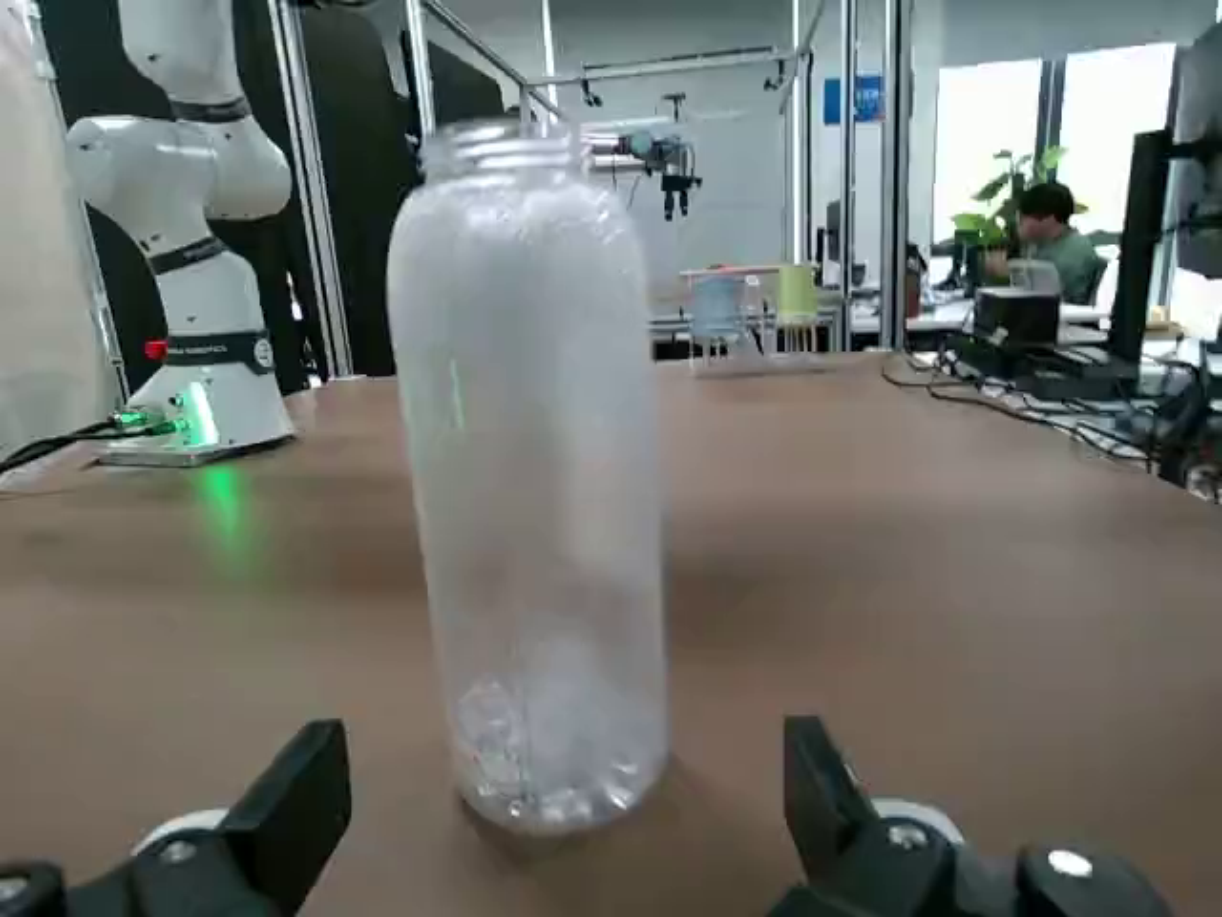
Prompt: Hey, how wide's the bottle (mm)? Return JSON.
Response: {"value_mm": 85}

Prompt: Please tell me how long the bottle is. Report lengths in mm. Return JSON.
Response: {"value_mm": 234}

